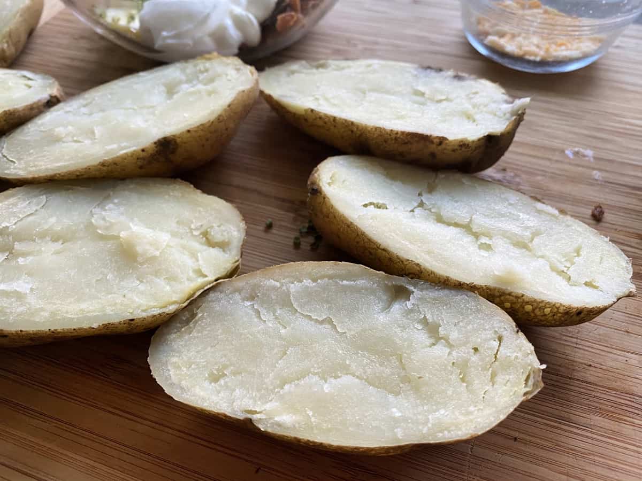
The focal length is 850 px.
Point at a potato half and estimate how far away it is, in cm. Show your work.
Position in the image: (348, 358)
Edge pixels: (152, 342), (540, 371)
Size in pixels = sqrt((540 - 152)**2 + (371 - 342)**2) = 389 px
Actual size ~ 11.2 cm
Depth = focal length * actual size / size in pixels = 850 * 11.2 / 389 = 24.5 cm
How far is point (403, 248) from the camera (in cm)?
26.2
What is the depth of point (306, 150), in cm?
33.5
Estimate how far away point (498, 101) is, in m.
0.311
